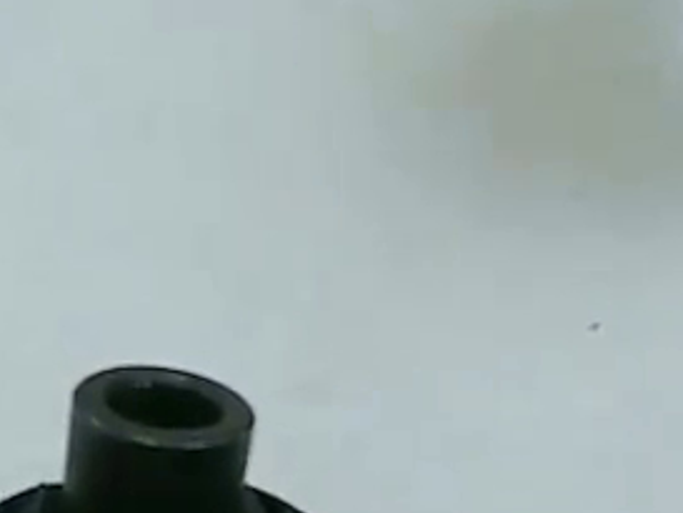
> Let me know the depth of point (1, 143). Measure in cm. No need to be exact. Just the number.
20
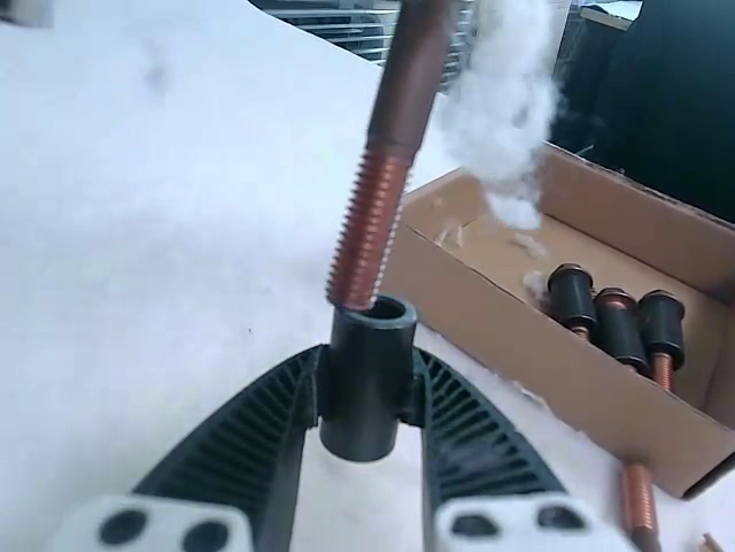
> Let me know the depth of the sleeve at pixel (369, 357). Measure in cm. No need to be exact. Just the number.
12
